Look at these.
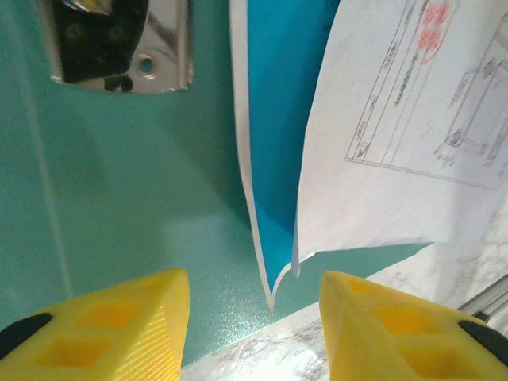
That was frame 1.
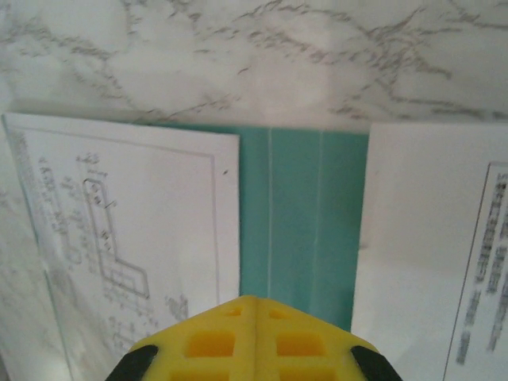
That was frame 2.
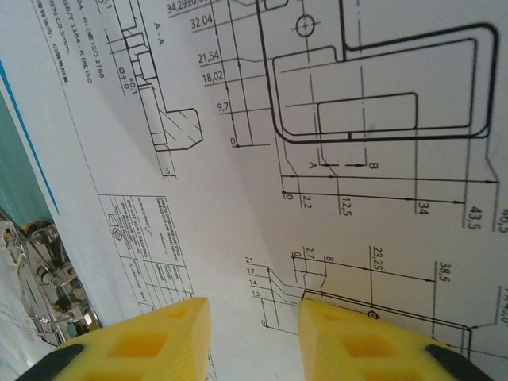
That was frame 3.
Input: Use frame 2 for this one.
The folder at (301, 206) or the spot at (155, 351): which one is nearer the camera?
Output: I'd say the spot at (155, 351).
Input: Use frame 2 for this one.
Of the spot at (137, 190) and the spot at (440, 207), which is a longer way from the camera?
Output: My answer is the spot at (137, 190).
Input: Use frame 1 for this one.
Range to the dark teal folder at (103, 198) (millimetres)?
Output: Roughly 83 mm.
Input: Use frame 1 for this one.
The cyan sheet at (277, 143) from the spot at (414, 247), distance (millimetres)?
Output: About 148 mm apart.
